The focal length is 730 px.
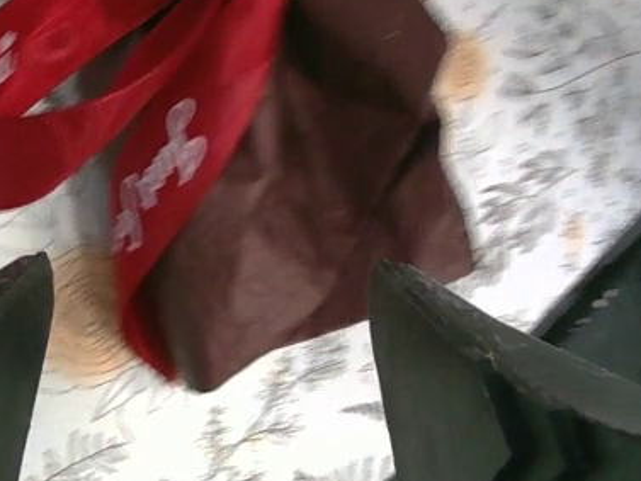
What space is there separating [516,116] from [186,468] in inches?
8.20

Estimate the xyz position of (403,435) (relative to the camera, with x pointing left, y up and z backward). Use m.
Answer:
(-0.013, -0.032, -0.127)

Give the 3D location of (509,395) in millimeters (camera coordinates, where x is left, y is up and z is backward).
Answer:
(-20, -17, -85)

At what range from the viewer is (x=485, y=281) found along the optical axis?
1.039 feet

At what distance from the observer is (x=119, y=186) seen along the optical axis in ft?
0.62

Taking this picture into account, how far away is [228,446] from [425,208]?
9.8 centimetres

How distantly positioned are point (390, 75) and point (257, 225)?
6.1 cm

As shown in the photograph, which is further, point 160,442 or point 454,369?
point 160,442

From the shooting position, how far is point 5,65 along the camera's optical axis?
0.518ft

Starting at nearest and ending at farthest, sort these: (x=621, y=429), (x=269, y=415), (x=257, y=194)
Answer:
(x=621, y=429), (x=257, y=194), (x=269, y=415)

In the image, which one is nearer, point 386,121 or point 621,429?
point 621,429

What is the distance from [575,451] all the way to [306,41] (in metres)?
0.17

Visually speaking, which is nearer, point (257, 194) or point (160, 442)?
point (257, 194)

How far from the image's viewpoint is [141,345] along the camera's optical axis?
21.1 centimetres

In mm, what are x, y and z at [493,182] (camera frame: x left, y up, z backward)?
(-72, 25, -323)

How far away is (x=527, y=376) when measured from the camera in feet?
0.30

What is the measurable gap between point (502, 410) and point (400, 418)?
0.157 ft

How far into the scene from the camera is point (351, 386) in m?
0.27

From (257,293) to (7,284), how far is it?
89 mm

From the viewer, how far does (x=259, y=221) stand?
7.80 inches

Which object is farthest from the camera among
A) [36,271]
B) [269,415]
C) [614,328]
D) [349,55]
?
[614,328]

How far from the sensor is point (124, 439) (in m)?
0.21

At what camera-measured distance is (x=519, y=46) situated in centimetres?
33.8
